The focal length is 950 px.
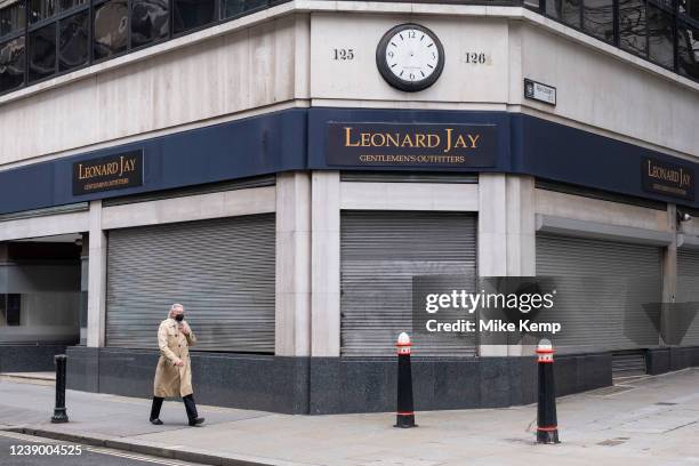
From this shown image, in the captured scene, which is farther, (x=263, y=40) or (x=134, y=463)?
(x=263, y=40)

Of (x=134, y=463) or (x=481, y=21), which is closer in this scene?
(x=134, y=463)

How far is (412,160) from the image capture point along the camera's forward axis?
15.0m

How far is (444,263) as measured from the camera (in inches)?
596

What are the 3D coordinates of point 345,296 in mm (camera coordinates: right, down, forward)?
(-63, 1001, 14961)

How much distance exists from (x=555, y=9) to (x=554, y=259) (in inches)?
169

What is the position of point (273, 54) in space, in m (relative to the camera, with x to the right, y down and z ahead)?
(-1.25, -2.94, 15.59)

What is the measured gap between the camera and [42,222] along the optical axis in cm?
2056

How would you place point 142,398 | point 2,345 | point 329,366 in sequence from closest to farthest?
1. point 329,366
2. point 142,398
3. point 2,345

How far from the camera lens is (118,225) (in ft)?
60.6

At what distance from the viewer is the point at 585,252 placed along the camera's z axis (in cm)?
1716

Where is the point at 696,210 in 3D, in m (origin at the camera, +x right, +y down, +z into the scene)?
(7.66, -0.49, 20.94)

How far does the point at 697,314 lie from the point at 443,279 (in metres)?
8.39

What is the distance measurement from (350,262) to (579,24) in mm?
6140

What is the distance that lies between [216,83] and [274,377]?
17.2 ft

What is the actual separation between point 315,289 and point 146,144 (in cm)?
512

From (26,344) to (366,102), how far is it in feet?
37.6

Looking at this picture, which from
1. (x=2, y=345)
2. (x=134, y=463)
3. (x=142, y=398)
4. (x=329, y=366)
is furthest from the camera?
(x=2, y=345)

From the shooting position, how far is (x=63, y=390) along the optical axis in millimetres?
14156

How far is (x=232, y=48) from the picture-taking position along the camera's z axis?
53.5 feet

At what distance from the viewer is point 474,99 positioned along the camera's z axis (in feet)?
50.0

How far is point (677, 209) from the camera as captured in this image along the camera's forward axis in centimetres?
2009
